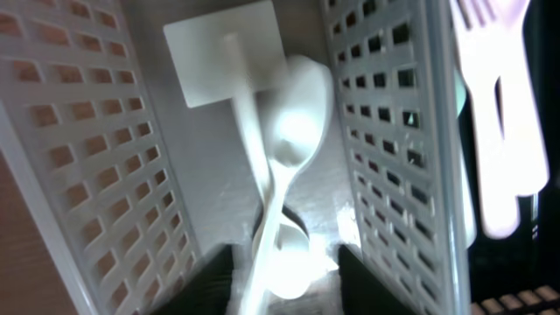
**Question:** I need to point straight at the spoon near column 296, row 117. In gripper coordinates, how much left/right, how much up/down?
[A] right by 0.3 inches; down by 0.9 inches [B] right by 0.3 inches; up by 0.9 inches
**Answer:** [B]

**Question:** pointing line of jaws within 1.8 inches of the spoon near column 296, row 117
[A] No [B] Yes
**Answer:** [B]

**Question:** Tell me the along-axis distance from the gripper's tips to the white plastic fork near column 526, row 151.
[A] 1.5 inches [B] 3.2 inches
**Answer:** [B]

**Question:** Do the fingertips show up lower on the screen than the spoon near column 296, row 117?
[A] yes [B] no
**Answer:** [A]

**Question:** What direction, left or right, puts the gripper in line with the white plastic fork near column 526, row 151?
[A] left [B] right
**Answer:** [B]

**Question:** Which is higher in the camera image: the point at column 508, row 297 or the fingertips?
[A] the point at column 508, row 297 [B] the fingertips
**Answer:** [B]

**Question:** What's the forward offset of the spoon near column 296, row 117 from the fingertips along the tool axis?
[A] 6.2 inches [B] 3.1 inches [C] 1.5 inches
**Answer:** [B]

